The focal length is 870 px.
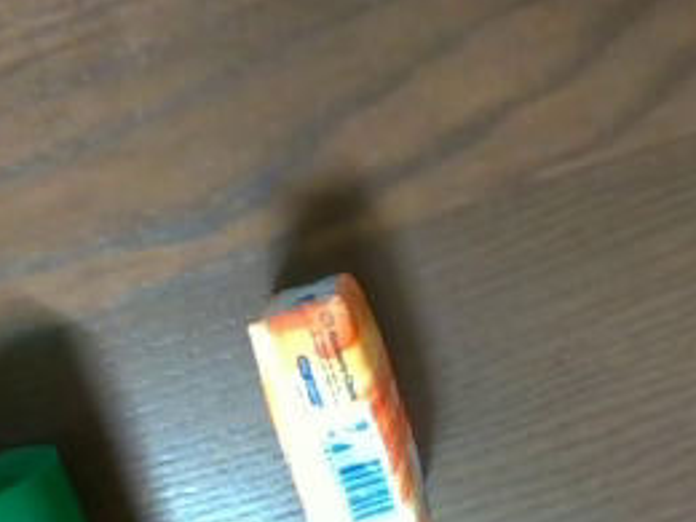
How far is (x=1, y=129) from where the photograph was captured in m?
0.250

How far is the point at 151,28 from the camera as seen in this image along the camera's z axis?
9.82 inches

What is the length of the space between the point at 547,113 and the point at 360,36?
0.058 meters

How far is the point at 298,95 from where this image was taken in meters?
0.252

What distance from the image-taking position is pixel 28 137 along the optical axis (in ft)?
0.822

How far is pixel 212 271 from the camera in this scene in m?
0.255

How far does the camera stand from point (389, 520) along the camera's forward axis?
20.8 centimetres

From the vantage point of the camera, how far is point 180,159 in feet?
0.829

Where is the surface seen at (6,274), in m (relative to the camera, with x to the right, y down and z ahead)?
(-0.103, 0.004, 0.253)

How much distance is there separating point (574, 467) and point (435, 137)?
10.6 cm

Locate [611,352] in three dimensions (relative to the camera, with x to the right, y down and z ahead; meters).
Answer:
(0.076, 0.027, 0.261)

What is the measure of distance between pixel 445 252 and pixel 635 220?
0.179ft

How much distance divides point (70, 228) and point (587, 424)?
0.164m

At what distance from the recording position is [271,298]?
0.776 ft

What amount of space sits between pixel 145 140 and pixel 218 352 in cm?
6.6

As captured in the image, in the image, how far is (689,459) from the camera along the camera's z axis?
26.4 cm

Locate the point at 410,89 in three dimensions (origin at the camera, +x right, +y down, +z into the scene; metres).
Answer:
(0.017, -0.049, 0.253)

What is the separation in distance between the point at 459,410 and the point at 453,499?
27 mm
